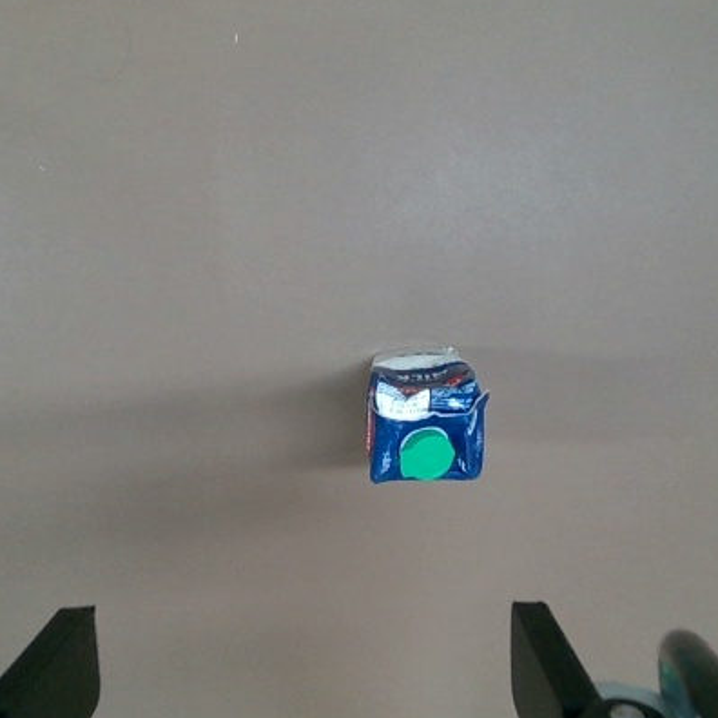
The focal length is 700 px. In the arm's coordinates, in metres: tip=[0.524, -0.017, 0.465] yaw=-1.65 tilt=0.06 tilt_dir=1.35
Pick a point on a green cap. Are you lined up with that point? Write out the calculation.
Green cap: pixel (425, 452)
Going straight down, the gripper lands at: (362, 370)
Error right in the image ≈ 0.044 m
Error up in the image ≈ -0.026 m
Image right, in the arm's axes = (cos(yaw), sin(yaw)) = (cos(-1.65), sin(-1.65)) = (-0.079, -0.997)
Image up, in the arm's axes = (-sin(yaw), cos(yaw)) = (0.997, -0.079)
Move = error right × image right + error up × image up = 0.044 × (-0.079, -0.997) + (-0.026) × (0.997, -0.079) = (-0.029, -0.042) m
Target = tip + move = (0.524, -0.017) + (-0.029, -0.042) = (0.495, -0.059) m
Length of the move = √((-0.029)² + (-0.042)²) = 0.051 m
Lined up (within 0.02 m)? 0.051 ≥ 0.02, so no
